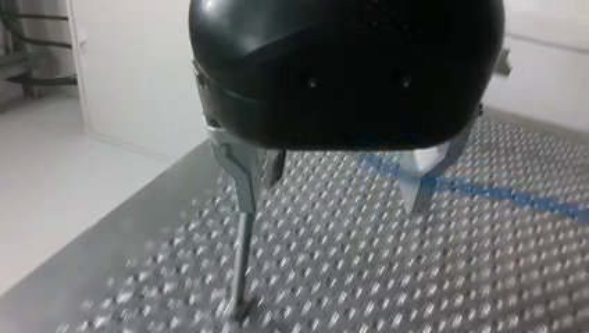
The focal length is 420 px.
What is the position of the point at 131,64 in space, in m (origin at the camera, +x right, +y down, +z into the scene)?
(-0.572, -0.393, 1.443)

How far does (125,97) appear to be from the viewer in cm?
152.7

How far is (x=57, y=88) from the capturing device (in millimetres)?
1974

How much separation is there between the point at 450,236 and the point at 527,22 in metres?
0.825

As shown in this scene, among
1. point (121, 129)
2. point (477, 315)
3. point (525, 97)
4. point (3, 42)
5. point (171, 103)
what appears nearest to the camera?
point (477, 315)

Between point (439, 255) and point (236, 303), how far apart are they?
17.9cm

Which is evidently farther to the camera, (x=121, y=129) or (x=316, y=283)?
(x=121, y=129)

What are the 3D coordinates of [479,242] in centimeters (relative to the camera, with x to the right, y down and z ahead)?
(16.1, 5.6, 37.7)

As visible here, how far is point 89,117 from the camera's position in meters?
1.636

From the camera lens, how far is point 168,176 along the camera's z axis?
1.280 feet

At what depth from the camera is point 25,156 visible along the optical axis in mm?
1541

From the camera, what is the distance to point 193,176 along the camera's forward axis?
15.58 inches

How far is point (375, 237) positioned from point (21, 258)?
1167 millimetres

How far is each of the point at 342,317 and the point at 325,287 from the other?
0.087 feet

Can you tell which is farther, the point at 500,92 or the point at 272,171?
the point at 500,92

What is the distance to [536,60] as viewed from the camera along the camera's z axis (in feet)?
3.275

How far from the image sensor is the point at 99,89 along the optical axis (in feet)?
5.075

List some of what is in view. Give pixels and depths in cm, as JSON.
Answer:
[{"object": "post", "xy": [239, 265], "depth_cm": 25.5}]
